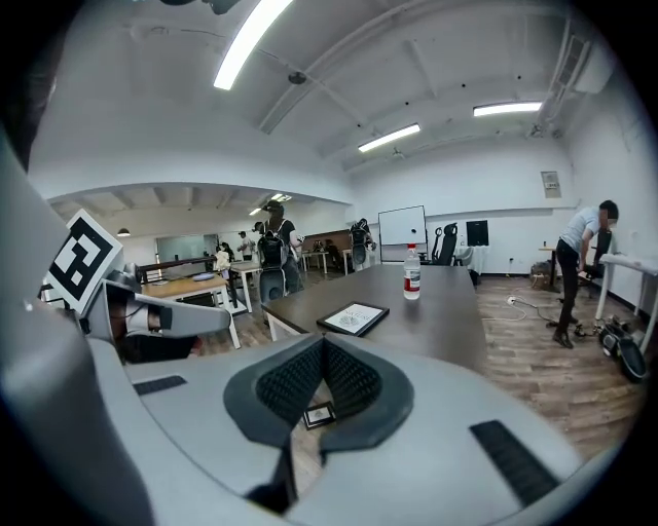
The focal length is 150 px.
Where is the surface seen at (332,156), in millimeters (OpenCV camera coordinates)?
(150, -2752, 3725)

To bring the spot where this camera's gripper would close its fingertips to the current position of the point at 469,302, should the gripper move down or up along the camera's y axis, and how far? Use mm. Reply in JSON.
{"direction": "down", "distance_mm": 109}

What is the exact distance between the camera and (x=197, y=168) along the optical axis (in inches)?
72.51

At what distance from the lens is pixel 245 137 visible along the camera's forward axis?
2301mm

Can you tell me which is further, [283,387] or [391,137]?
[391,137]

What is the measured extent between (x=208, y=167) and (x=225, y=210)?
3.450m

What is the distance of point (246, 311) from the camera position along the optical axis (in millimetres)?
2351

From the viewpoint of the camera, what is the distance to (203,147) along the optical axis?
182.9cm

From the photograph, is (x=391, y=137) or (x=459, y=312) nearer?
(x=459, y=312)

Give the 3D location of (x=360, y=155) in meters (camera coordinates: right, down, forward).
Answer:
(0.904, -2.811, 3.713)

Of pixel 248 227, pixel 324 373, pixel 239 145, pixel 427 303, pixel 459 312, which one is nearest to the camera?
pixel 324 373

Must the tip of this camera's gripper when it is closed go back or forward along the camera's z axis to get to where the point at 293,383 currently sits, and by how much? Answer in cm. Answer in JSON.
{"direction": "back", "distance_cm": 3.3}

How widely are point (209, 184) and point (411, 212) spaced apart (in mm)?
4307

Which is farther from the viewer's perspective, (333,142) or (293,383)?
(333,142)

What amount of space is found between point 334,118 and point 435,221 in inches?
125.95

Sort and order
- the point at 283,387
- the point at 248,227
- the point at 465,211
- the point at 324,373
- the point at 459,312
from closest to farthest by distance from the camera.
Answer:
the point at 283,387, the point at 324,373, the point at 459,312, the point at 465,211, the point at 248,227

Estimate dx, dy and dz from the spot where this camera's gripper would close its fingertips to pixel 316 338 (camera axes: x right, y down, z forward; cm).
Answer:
(0.0, 0.1, -0.7)

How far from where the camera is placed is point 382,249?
4221 mm

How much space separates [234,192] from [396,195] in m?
4.940

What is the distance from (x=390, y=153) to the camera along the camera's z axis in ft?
11.177

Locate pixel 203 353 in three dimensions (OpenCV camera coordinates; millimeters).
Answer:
(-1334, 1023, 1251)

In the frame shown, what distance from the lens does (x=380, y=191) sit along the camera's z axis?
4.012 meters

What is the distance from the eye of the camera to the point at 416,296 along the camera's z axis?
57.4 centimetres

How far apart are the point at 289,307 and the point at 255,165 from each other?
117.64 inches

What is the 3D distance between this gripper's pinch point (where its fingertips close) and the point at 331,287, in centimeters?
77.1

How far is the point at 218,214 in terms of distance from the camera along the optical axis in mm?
4767

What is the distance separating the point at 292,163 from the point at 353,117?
1617 mm
